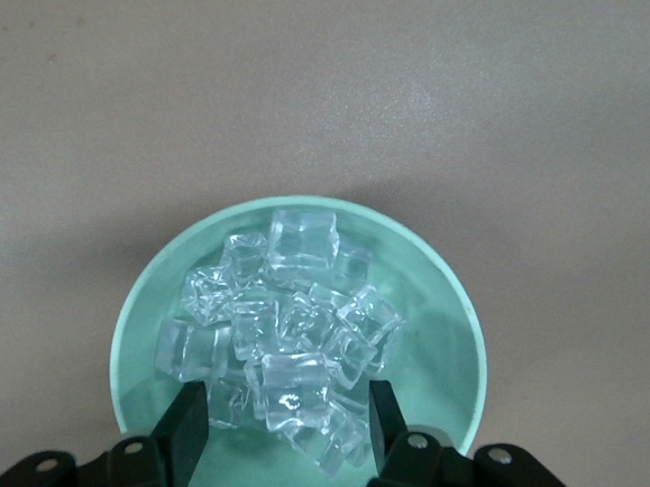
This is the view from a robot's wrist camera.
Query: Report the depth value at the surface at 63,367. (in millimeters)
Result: Around 207 millimeters.
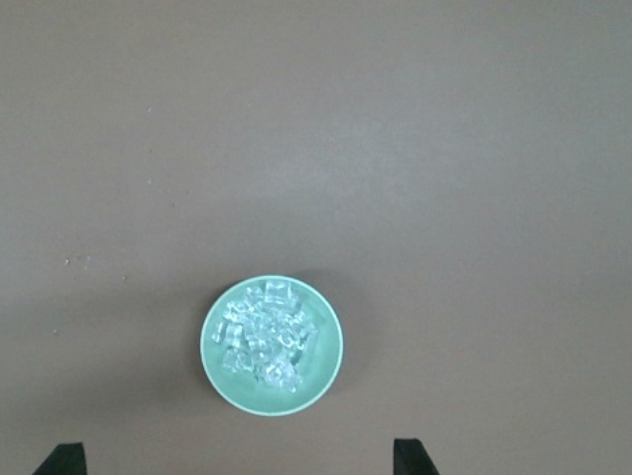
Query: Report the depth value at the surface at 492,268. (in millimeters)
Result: Around 558 millimeters.
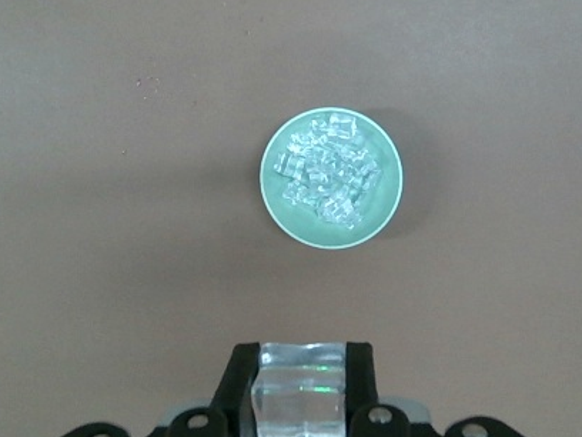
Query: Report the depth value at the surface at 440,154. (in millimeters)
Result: Around 547 millimeters.
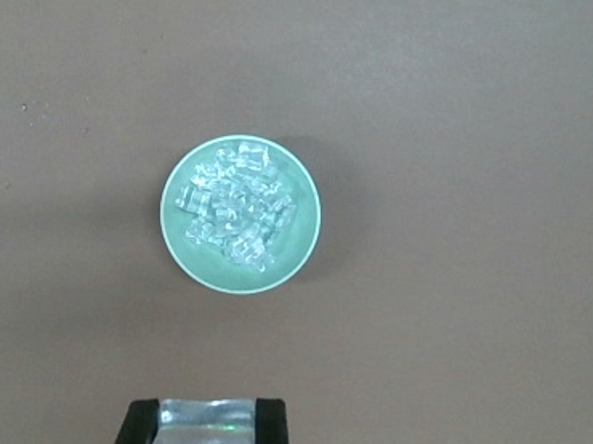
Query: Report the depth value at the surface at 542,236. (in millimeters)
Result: Around 577 millimeters.
